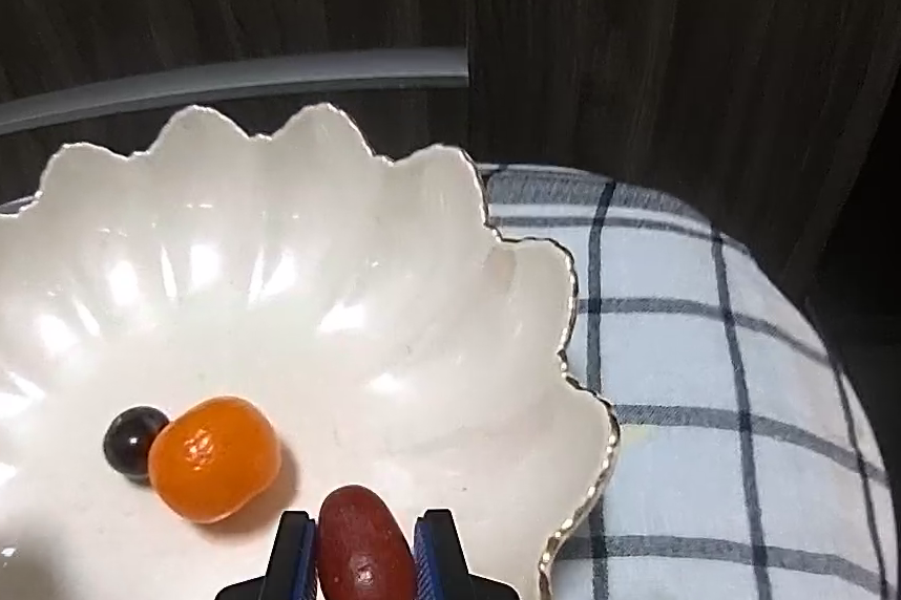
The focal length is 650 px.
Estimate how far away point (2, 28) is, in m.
0.486
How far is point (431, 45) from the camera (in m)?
0.498
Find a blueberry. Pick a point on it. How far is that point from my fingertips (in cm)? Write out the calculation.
Where the fingertips would meet: at (370, 534), depth ≈ 12.9 cm
Blueberry: at (131, 436), depth ≈ 21.8 cm
Ahead = object depth - fingertip depth = 21.8 - 12.9 = 8.9 cm
Right of the fingertips ≈ -8.4 cm
Down from the fingertips ≈ -0.8 cm
Distance = √(ahead² + right² + down²) = √(8.9² + (-8.4)² + (-0.8)²) = 12.3 cm
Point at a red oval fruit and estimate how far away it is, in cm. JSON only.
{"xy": [364, 569], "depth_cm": 11.2}
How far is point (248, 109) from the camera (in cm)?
55.5
